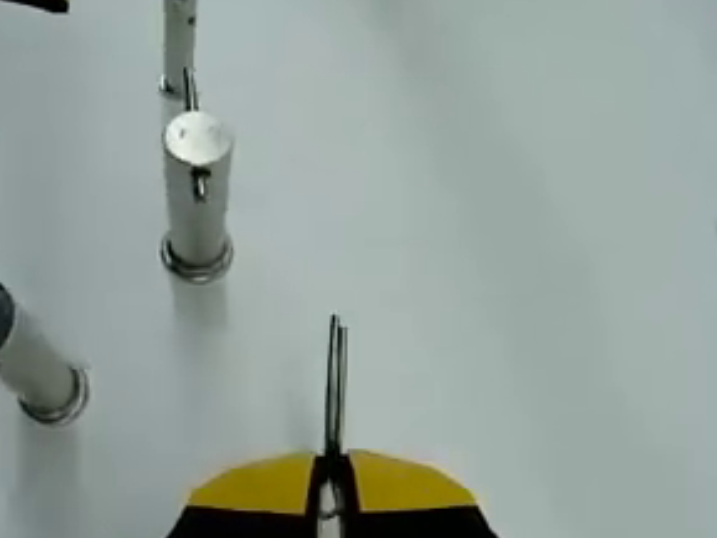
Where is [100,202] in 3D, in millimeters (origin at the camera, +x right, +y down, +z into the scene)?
(-101, -25, 188)

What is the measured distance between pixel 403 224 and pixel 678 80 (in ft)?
1.085

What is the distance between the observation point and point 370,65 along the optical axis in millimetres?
265

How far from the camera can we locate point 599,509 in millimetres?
182

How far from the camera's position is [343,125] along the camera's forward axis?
23.9cm

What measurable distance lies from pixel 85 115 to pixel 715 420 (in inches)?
13.41

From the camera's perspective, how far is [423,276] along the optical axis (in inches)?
8.31

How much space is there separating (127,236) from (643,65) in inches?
15.66

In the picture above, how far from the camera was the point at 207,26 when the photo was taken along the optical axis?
25.1 centimetres

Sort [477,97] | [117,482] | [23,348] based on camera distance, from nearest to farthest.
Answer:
[23,348] → [117,482] → [477,97]

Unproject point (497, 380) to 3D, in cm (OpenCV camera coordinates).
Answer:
(5.5, 4.4, 19.8)

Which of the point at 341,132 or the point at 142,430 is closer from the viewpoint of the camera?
the point at 142,430

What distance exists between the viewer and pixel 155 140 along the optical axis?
0.209 m

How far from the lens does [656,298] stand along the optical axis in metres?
0.241

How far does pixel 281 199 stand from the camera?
0.692 feet

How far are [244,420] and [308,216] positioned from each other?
0.281ft

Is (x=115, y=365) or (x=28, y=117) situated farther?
(x=28, y=117)
